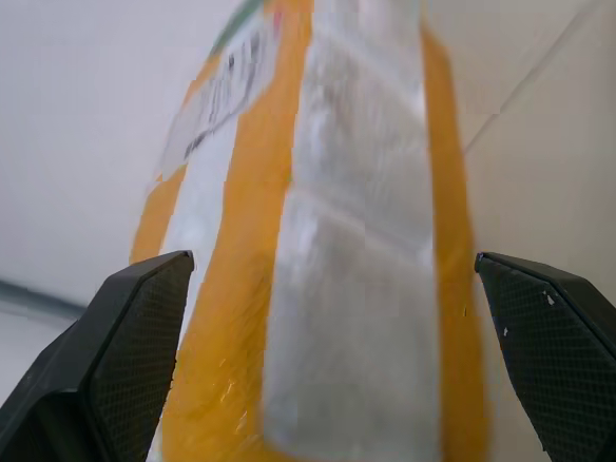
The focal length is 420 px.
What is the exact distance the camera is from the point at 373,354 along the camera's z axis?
0.11 metres

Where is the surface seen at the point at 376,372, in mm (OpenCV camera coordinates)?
(18, 37, 109)

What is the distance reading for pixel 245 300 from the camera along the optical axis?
11.3 centimetres

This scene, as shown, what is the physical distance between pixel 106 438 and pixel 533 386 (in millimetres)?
76

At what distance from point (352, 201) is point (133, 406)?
0.09m

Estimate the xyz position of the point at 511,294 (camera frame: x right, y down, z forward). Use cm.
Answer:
(4.4, 1.4, 8.9)

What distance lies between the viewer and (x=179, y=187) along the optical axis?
189 mm

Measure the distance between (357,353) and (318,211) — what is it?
0.04m

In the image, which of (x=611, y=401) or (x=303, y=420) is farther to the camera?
(x=303, y=420)

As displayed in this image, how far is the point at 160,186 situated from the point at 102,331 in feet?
0.53

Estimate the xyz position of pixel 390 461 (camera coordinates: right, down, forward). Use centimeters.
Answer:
(2.1, 5.9, 10.5)

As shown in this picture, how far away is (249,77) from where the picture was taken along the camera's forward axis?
182 millimetres

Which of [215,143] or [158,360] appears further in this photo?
[215,143]

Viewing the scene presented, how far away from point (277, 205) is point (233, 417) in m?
0.06

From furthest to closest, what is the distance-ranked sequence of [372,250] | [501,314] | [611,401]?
[372,250] → [501,314] → [611,401]

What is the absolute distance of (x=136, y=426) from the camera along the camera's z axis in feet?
0.23

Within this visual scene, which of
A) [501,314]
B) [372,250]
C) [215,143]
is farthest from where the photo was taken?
[215,143]

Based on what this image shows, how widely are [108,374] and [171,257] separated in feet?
0.11

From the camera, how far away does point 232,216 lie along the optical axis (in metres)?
0.14

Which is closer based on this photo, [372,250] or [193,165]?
[372,250]

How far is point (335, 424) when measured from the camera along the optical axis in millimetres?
100

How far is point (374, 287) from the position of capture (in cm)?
12.0

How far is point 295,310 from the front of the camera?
10.5 cm
